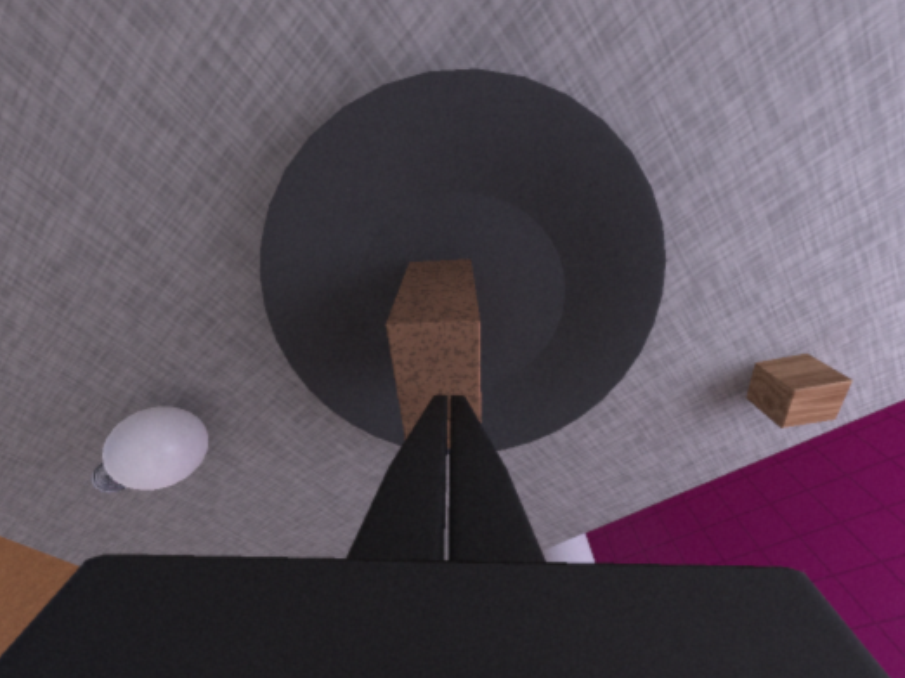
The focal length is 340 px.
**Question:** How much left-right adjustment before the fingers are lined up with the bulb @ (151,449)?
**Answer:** 19.2 cm to the left

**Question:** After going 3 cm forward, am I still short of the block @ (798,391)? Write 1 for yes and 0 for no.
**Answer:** 1

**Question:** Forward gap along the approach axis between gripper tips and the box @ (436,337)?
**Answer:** 0.7 cm

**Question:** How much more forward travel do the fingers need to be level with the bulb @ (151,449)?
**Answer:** 4.6 cm

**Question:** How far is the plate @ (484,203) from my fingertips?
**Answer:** 10.9 cm

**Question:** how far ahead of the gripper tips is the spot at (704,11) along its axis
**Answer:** 9.3 cm

